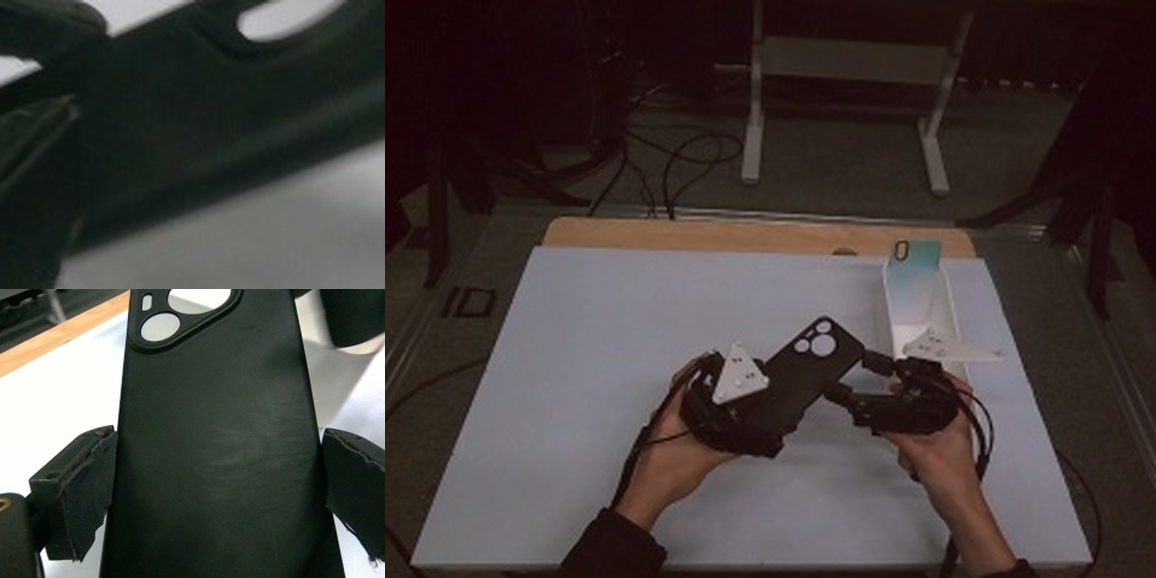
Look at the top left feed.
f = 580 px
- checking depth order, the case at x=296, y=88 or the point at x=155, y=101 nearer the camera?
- The case at x=296, y=88, it seems.
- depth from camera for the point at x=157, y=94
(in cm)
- The camera is 15.8 cm from the point at x=157, y=94.
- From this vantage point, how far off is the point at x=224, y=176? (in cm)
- The camera is 13.9 cm from the point at x=224, y=176.
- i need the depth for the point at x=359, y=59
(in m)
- Roughly 0.128 m.
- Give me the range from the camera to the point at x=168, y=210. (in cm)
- Roughly 14.6 cm.
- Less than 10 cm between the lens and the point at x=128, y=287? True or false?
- False
